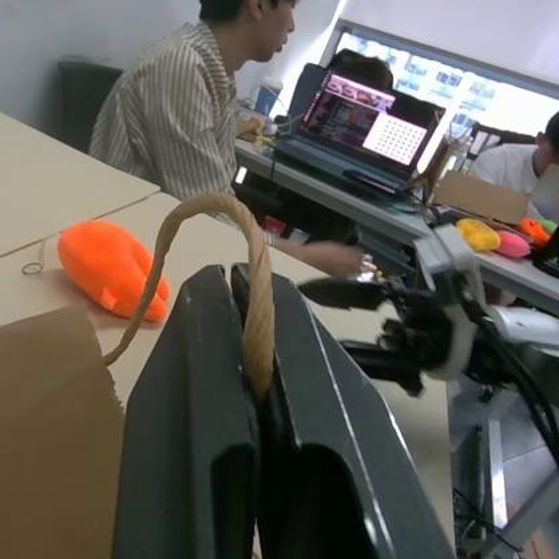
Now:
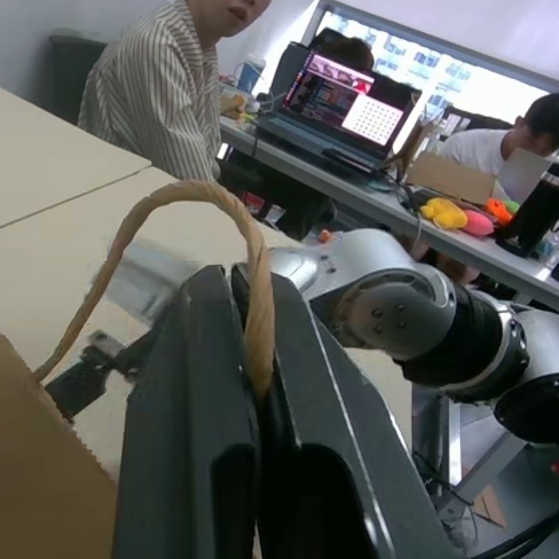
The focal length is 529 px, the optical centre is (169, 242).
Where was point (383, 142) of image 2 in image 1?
[406, 162]
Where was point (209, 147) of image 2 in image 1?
[227, 171]
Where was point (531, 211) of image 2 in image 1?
out of view
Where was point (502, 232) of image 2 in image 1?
[539, 253]
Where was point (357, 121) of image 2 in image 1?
[379, 140]
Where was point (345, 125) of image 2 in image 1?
[366, 145]
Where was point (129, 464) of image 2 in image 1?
on the gripper
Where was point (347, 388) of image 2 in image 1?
on the gripper
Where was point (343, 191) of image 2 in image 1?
[366, 214]
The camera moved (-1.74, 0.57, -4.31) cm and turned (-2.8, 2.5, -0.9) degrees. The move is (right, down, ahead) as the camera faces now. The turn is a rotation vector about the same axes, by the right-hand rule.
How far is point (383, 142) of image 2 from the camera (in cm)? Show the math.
In image 1: (406, 162)
Lens distortion: small
Corrected for the turn = (406, 162) rotated by (2.8, -2.5, 0.9) degrees = (382, 141)
Parallax in x = 382 - 383 = -1 px, too small to triangulate
Depth: about 139.6 cm
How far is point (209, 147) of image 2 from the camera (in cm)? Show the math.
In image 1: (227, 171)
Lens distortion: small
Corrected for the turn = (227, 171) rotated by (2.8, -2.5, 0.9) degrees = (205, 146)
Parallax in x = 205 - 209 = -4 px, too small to triangulate
Depth: about 128.7 cm
